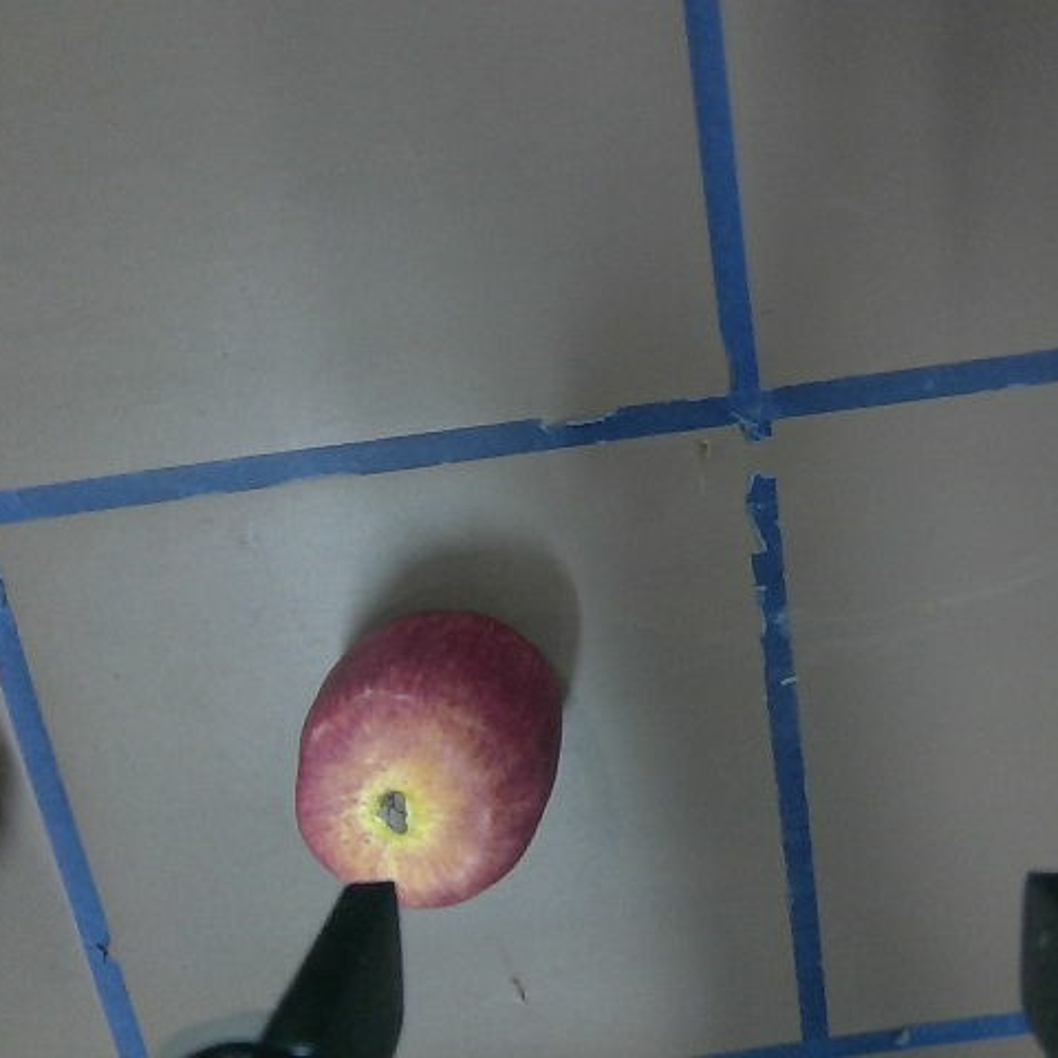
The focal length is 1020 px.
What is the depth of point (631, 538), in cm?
31.8
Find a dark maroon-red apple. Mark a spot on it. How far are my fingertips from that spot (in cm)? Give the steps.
Where the fingertips would meet: pixel (704, 899), depth ≈ 16.0 cm
Dark maroon-red apple: pixel (430, 739), depth ≈ 26.4 cm
Forward = object depth - fingertip depth = 26.4 - 16.0 = 10.4 cm
Right of the fingertips ≈ -6.3 cm
Down from the fingertips ≈ -0.4 cm
Straight-line distance = √(forward² + right² + down²) = √(10.4² + (-6.3)² + (-0.4)²) = 12.2 cm
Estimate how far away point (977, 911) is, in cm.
36.1
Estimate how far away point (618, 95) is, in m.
0.28
